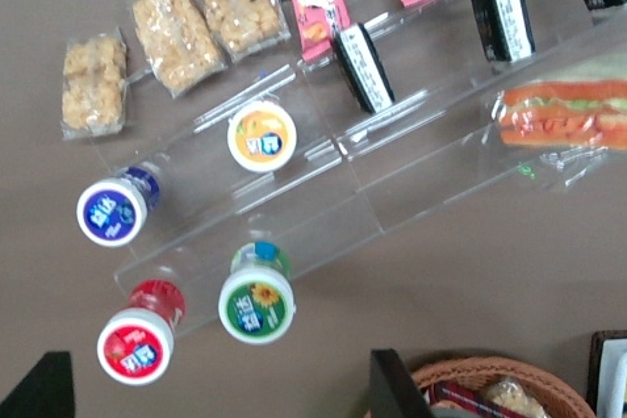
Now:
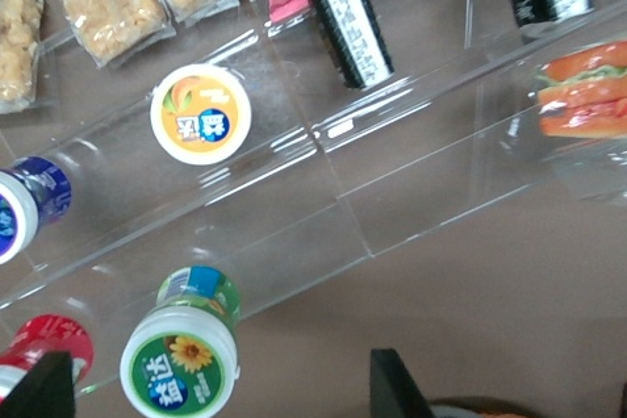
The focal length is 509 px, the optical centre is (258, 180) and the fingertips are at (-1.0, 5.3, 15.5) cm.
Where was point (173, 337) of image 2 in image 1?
[253, 284]
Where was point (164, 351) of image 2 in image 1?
[248, 293]
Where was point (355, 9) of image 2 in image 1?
[366, 59]
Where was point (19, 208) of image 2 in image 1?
[136, 204]
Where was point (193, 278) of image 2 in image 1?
[258, 249]
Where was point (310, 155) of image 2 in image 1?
[337, 162]
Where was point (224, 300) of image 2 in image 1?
[280, 264]
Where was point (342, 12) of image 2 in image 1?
[357, 61]
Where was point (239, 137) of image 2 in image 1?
[289, 151]
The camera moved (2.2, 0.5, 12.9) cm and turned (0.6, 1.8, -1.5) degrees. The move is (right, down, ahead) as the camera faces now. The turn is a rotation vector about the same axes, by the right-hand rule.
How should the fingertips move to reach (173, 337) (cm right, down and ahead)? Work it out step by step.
Match in image 1: (253, 284)
Lens distortion: small
Without the rotation = (253, 284) rotated by (-0.6, -1.8, 1.5) degrees = (234, 289)
Parallax in x = 234 - 173 = 61 px
Pixels from centre = 234 - 258 = -24 px
Depth = (focal length * move right - pixels from centre * move ahead) / parallax = (509 * 2.2 - (-24) * 12.9) / 61 = (1119.8 - (-309.6)) / 61 = 1429.4 / 61 = 23.4 cm
Right of the camera = (x - centre x) * depth / focal length = (173 - 258) * 23.4 / 509 = -3.9 cm
Down from the camera = (y - centre y) * depth / focal length = (337 - 180) * 23.4 / 509 = 7.2 cm
From the fingertips = (right, down, depth) - fingertips = (-3.9, 7.2, 23.4) - (-1.0, 5.3, 15.5) = (-2.9, 1.9, 7.9) cm
If I closed now, would that point be between the fingertips? no
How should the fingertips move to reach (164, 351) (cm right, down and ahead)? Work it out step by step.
Match in image 1: (248, 293)
Lens distortion: small
Without the rotation = (248, 293) rotated by (-0.6, -1.8, 1.5) degrees = (229, 298)
Parallax in x = 229 - 164 = 65 px
Pixels from centre = 229 - 258 = -29 px
Depth = (focal length * move right - pixels from centre * move ahead) / parallax = (509 * 2.2 - (-29) * 12.9) / 65 = (1119.8 - (-374.1)) / 65 = 1493.9 / 65 = 23.0 cm
Right of the camera = (x - centre x) * depth / focal length = (164 - 258) * 23.0 / 509 = -4.2 cm
Down from the camera = (y - centre y) * depth / focal length = (351 - 180) * 23.0 / 509 = 7.7 cm
From the fingertips = (right, down, depth) - fingertips = (-4.2, 7.7, 23.0) - (-1.0, 5.3, 15.5) = (-3.2, 2.4, 7.5) cm
If I closed now, would that point be between the fingertips? no
